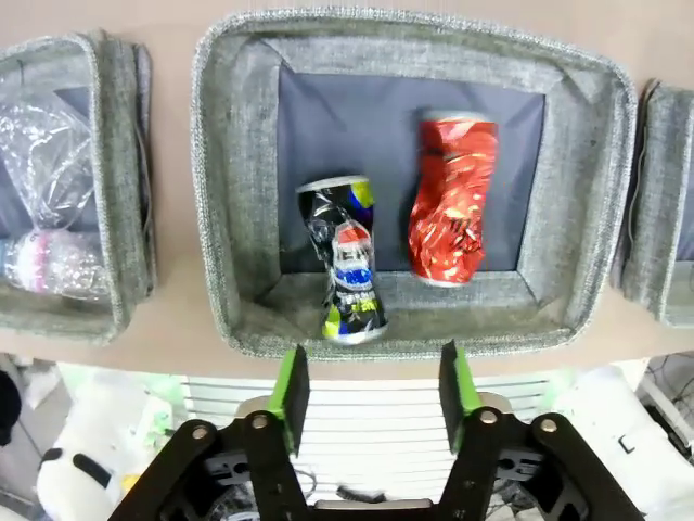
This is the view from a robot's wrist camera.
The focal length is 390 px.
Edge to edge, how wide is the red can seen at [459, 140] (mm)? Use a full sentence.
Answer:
The width of the red can seen at [459, 140] is 48 millimeters.
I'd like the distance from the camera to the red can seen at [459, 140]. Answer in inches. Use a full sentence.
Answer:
The red can seen at [459, 140] has a depth from the camera of 9.7 inches.
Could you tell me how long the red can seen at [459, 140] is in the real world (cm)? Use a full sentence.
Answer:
At its longest, the red can seen at [459, 140] measures roughly 12.5 centimeters.
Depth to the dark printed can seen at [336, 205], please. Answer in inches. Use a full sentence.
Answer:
The dark printed can seen at [336, 205] has a depth from the camera of 9.7 inches.
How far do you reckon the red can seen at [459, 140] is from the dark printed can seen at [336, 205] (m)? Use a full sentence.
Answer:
distance from the red can seen at [459, 140] to the dark printed can seen at [336, 205] is roughly 0.093 meters
